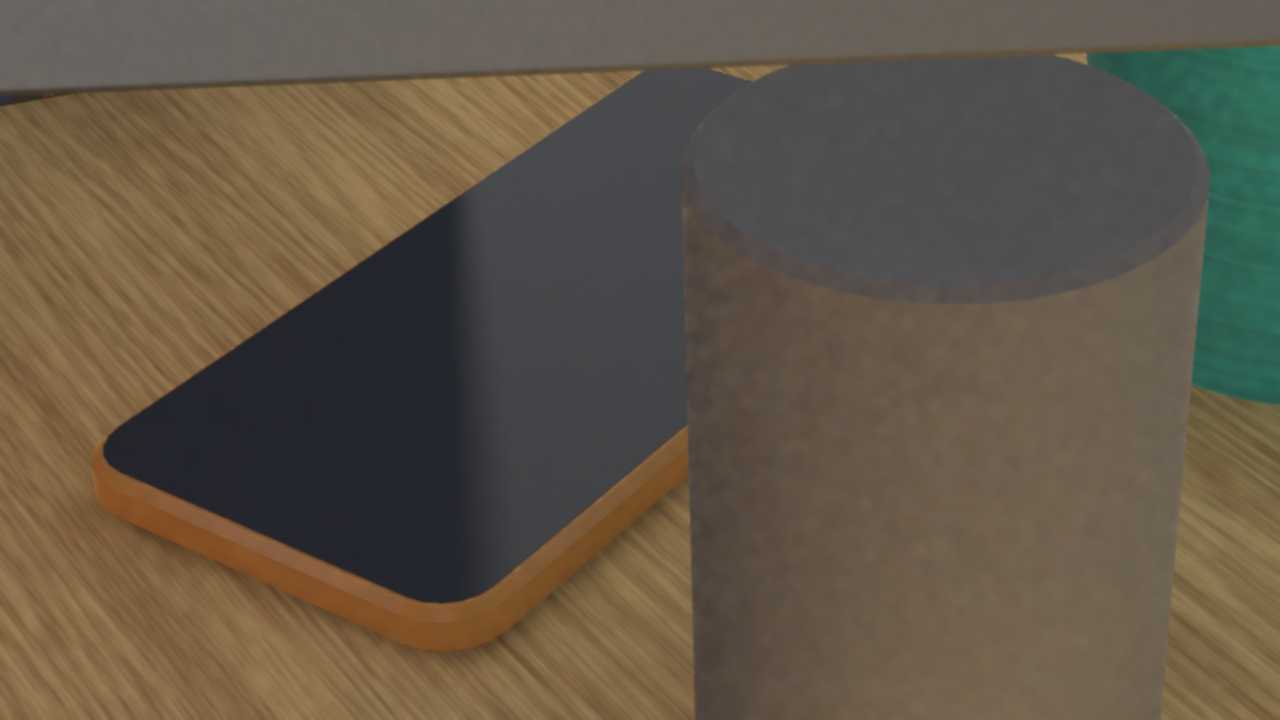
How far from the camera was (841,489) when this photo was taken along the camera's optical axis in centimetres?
31.1

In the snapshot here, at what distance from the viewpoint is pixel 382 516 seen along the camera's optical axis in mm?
397

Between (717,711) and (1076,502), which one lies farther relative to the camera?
(717,711)

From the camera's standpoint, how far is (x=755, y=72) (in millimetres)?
525

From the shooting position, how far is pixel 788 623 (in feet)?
1.07

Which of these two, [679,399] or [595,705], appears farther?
[679,399]

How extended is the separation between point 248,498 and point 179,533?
0.01 m

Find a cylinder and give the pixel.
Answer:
(938, 390)

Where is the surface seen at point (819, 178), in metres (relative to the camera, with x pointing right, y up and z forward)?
(0.020, 0.020, 0.315)

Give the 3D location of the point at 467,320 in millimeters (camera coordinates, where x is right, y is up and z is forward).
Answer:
(-27, 6, 440)

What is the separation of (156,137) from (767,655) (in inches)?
8.63

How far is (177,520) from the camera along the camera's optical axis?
402mm

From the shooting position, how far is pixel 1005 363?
0.981 ft

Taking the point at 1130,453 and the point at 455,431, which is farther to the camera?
the point at 455,431

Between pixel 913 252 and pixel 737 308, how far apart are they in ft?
0.07

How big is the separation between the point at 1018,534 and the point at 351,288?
6.51 inches

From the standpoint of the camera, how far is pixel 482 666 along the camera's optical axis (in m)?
0.38

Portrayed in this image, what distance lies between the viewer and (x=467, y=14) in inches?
7.98
